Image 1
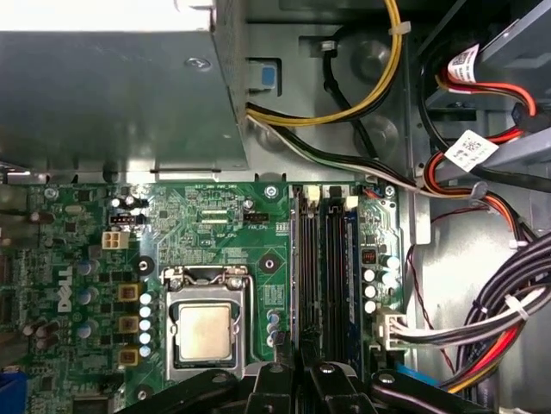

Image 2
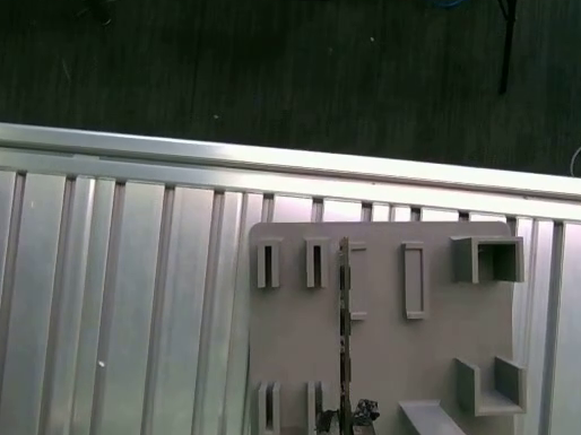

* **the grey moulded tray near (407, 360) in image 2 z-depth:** 341 millimeters.
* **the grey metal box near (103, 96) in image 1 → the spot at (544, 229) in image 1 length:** 198 millimeters.
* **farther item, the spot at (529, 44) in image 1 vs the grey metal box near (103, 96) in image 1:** The spot at (529, 44) in image 1.
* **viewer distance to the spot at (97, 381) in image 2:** 352 millimeters.
